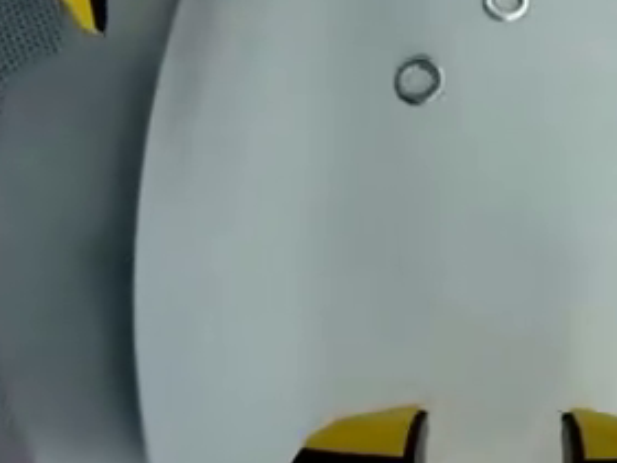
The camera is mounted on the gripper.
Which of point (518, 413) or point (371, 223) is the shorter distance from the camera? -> Point (518, 413).
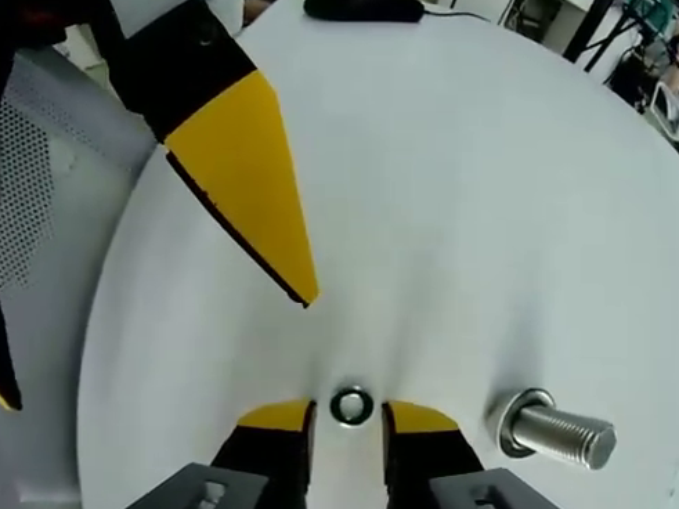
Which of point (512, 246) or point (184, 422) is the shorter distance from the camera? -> Point (184, 422).
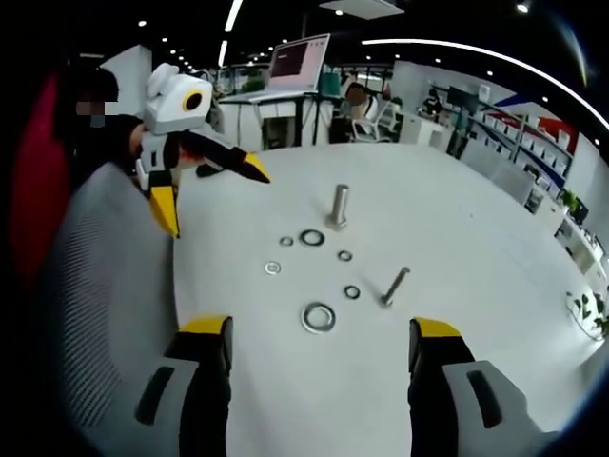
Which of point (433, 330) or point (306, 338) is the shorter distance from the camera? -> Point (433, 330).
